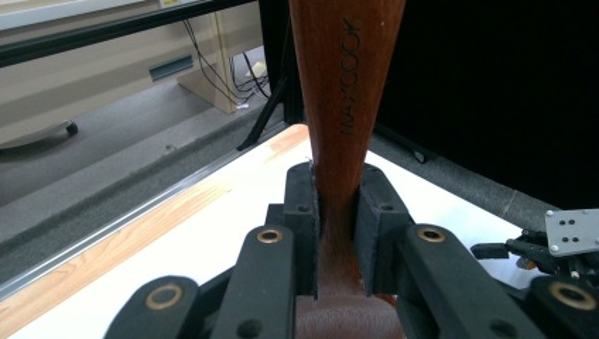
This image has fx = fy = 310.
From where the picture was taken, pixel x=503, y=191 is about 1.38 meters away.
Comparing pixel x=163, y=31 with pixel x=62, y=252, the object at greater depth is pixel x=163, y=31.
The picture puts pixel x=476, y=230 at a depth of 0.47 meters.
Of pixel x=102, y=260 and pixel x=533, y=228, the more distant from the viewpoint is pixel x=533, y=228.
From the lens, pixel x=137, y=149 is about 1.55 meters away.
